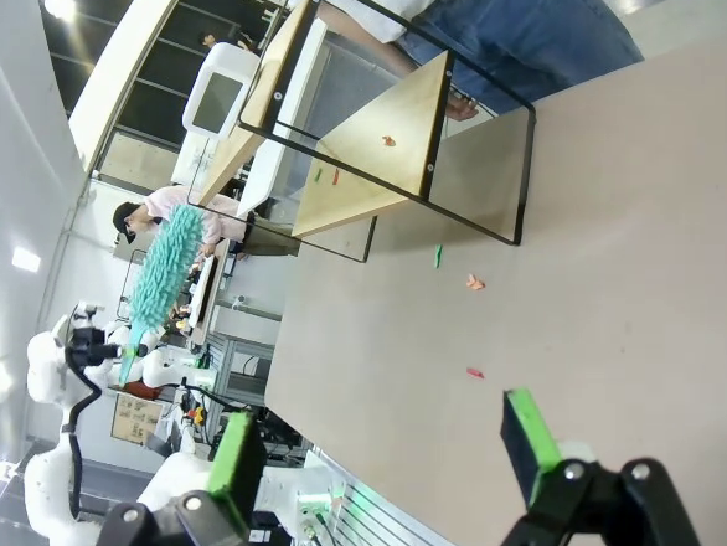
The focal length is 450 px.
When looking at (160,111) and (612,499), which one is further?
(160,111)

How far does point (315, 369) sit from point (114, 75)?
5.028 m

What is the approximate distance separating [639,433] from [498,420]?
0.596 ft

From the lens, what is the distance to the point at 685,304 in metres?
0.322

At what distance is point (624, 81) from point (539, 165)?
159mm

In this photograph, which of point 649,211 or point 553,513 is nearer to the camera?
point 553,513

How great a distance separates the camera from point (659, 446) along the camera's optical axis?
304 millimetres

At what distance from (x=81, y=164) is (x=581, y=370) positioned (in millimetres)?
5352

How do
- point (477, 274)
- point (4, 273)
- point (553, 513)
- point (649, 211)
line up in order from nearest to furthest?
point (553, 513) < point (649, 211) < point (477, 274) < point (4, 273)

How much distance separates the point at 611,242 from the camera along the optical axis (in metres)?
0.414

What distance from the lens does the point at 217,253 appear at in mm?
2411

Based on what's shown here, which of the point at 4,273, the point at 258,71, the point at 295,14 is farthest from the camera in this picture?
the point at 4,273

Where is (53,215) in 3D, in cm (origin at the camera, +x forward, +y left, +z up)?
(393.9, 328.9, 61.2)

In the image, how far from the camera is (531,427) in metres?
0.112

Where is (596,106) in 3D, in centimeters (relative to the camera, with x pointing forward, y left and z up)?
(46.8, -28.3, 20.3)

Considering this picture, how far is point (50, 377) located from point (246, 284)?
2.398 m

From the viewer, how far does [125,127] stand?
4.597 metres

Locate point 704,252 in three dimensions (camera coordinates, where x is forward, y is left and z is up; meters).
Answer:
(0.316, -0.302, 0.018)

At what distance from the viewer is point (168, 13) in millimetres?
4537

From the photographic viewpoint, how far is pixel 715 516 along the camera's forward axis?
0.233 metres

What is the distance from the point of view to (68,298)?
446.9cm

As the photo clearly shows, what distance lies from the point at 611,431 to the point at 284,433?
8.400 ft

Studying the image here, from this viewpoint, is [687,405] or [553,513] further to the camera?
[687,405]
